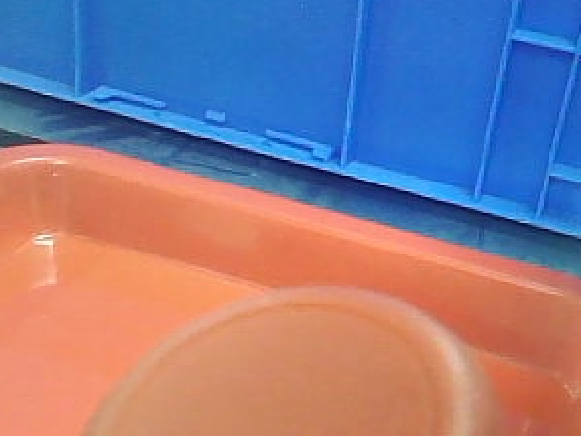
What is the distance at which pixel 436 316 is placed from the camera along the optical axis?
0.35 metres

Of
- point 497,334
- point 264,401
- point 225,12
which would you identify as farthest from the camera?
point 225,12

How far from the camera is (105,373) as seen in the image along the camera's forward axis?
1.057 feet

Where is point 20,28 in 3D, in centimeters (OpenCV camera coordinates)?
(-13.0, -9.1, 50.0)

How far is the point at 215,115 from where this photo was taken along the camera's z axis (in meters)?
0.48

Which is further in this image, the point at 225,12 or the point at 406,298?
the point at 225,12

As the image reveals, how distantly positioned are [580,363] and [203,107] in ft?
0.76

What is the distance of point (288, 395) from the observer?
0.08m

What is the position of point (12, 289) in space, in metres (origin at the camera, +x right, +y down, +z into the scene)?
(-0.099, 0.026, 0.361)

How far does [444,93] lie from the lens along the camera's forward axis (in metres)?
0.42

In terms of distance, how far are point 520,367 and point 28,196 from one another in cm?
19.8

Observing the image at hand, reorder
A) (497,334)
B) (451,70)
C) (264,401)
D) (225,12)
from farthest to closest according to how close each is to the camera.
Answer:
1. (225,12)
2. (451,70)
3. (497,334)
4. (264,401)

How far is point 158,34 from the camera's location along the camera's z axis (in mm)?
471

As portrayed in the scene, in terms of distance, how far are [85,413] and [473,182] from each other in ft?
0.69

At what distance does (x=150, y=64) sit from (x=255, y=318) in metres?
0.40

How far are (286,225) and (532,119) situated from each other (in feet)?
0.41

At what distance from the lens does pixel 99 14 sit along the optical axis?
47.9 cm

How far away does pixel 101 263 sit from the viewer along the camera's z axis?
380 millimetres

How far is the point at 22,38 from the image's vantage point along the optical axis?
19.78 inches

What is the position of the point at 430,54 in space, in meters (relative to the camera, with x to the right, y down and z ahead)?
(0.060, -0.070, 0.420)

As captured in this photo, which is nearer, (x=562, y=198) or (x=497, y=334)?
(x=497, y=334)

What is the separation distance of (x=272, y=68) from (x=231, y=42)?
0.87 inches

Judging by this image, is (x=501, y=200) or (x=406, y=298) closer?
(x=406, y=298)
